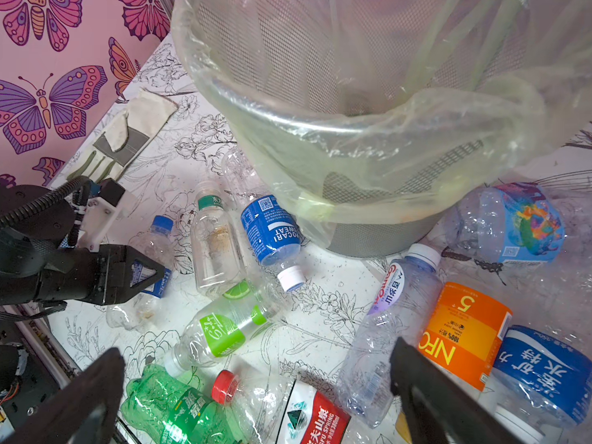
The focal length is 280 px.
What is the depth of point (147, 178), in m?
0.531
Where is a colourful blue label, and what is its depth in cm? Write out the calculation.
Position in the image: (549, 368)
Opposite edges: (535, 391), (566, 344)
Size in pixels = sqrt((566 - 535)**2 + (391 - 344)**2) = 56 px
Physical size ~ 4.6 cm
Distance = focal length * physical size / size in pixels = 280 * 4.6 / 56 = 23.0 cm
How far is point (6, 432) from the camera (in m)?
0.395
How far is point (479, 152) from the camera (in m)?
0.105
